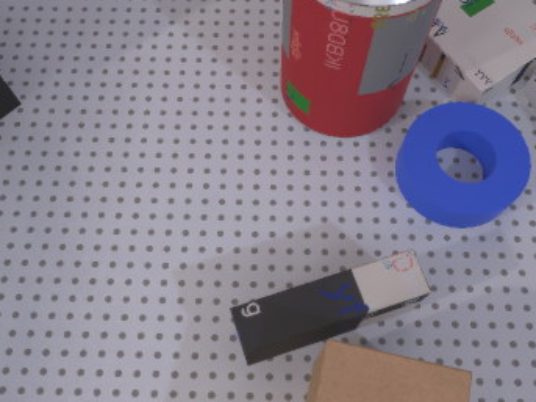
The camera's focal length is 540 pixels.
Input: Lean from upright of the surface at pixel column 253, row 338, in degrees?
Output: 90 deg.
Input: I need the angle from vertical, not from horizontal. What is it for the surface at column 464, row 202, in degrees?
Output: 90 deg.
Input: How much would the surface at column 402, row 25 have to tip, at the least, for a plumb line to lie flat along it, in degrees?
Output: 0 deg.
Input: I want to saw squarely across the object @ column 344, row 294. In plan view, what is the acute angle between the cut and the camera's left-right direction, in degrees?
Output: 72 deg.
